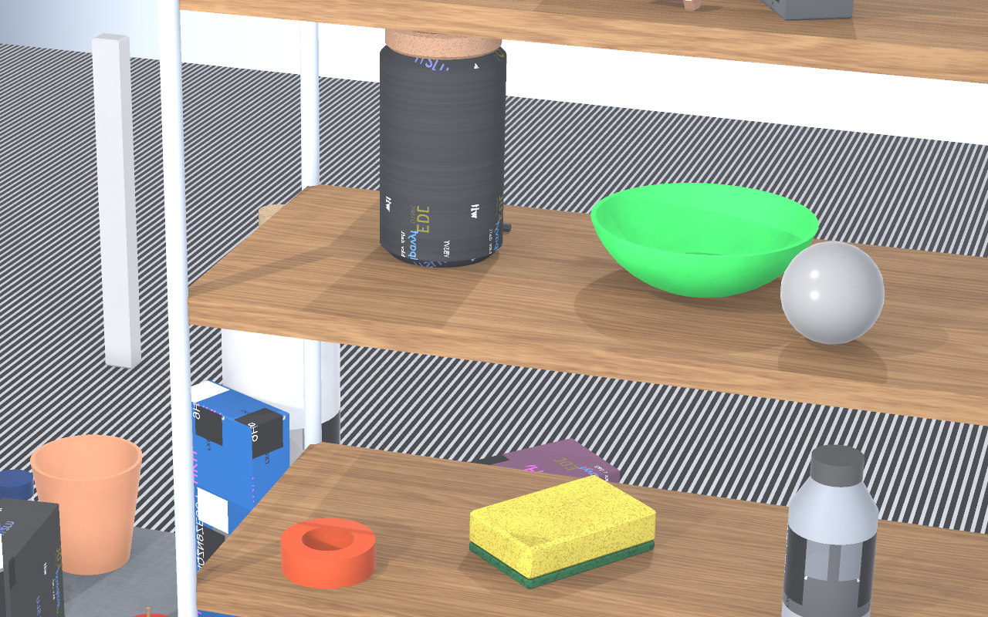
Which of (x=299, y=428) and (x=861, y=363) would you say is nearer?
(x=861, y=363)

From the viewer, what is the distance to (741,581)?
1452 millimetres

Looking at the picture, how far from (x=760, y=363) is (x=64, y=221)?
4.185 metres

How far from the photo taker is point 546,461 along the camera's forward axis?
1.746 m

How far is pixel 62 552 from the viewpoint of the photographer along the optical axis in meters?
1.869

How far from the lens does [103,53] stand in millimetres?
4321

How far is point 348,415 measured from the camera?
4.354m

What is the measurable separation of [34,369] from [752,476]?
1.386 meters

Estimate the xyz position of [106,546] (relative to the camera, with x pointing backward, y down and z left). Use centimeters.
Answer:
(-186.6, 18.6, 30.3)

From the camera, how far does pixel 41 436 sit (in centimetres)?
424.0

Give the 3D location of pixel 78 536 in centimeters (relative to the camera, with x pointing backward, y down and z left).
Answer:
(-185.6, 17.7, 32.3)

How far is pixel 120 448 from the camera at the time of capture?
1904mm

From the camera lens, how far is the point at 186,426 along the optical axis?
1.392m

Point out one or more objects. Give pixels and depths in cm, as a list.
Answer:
- cup [90,498]: 183.9 cm
- jar [441,147]: 138.7 cm

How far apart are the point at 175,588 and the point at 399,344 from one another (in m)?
0.586

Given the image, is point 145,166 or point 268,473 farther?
point 145,166

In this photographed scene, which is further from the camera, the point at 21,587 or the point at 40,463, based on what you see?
the point at 40,463

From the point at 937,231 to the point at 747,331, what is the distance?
13.548 feet
